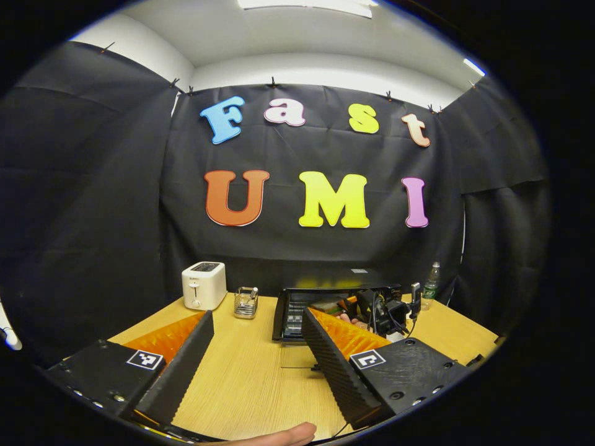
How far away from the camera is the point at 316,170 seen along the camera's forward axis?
0.934m

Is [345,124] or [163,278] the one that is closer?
[163,278]

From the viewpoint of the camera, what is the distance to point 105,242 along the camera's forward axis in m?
0.486

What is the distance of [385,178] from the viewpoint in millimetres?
944

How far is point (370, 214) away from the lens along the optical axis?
905 mm

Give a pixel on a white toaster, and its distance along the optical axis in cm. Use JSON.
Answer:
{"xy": [204, 285], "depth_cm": 53.3}

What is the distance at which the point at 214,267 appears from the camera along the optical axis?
63.9 centimetres

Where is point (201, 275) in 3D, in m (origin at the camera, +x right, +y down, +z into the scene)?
(-0.288, 0.184, 0.534)

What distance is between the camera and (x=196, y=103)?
0.862 meters

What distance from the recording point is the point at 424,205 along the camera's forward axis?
896 millimetres

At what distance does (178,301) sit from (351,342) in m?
0.703

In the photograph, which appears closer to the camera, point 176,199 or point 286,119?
point 176,199

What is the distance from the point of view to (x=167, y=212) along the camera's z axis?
2.590 feet

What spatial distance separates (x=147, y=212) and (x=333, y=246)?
850 mm

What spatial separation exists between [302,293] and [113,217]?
762 millimetres

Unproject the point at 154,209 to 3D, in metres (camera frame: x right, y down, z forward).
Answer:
(-0.641, -0.077, 0.726)

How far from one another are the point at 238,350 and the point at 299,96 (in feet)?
4.410
